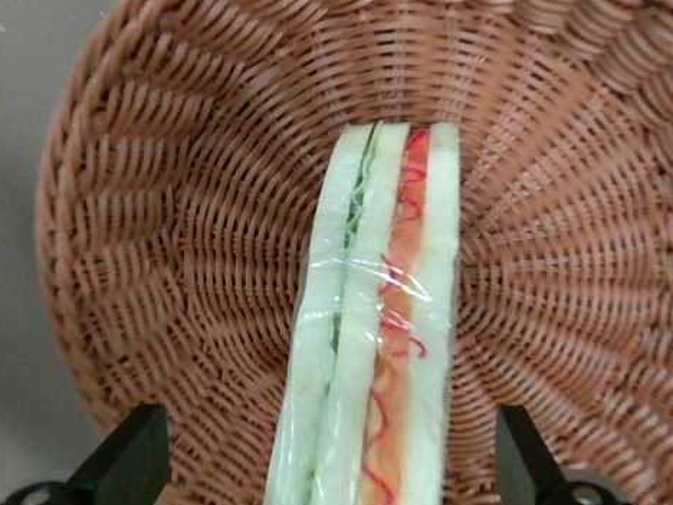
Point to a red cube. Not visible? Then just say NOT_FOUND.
NOT_FOUND

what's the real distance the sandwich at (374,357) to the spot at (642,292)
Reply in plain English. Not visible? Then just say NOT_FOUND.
0.137 metres

